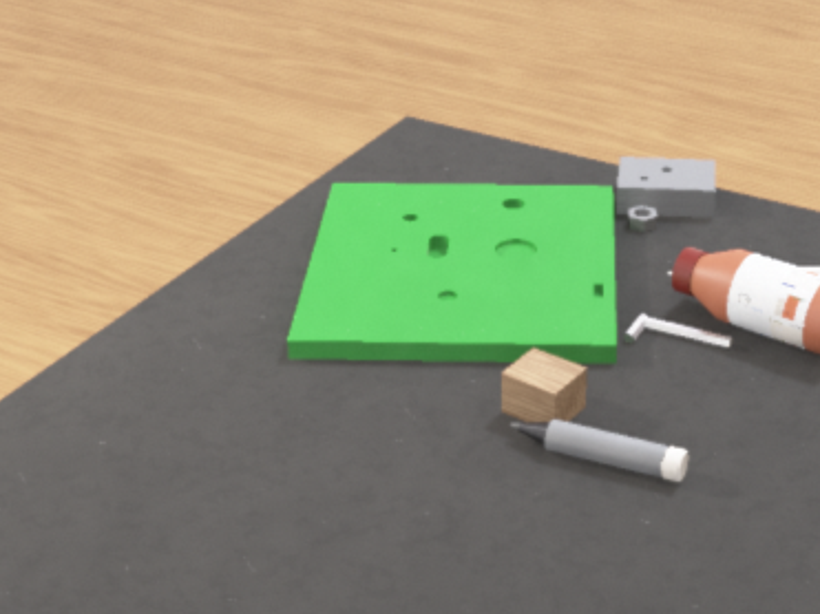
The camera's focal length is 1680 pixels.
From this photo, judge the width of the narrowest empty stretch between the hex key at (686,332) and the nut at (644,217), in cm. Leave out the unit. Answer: 12.0
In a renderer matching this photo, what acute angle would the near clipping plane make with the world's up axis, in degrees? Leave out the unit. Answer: 31
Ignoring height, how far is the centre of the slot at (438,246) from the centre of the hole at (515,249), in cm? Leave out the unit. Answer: 5.3
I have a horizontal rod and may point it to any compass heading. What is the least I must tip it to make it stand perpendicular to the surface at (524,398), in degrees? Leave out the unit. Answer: 0
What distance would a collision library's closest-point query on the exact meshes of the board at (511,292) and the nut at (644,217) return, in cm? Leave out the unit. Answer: 1.1
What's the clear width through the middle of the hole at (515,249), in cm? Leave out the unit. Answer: 2.9
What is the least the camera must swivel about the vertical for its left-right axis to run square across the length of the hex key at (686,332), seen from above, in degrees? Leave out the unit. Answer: 60
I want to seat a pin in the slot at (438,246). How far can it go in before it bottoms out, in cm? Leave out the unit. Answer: 1.1
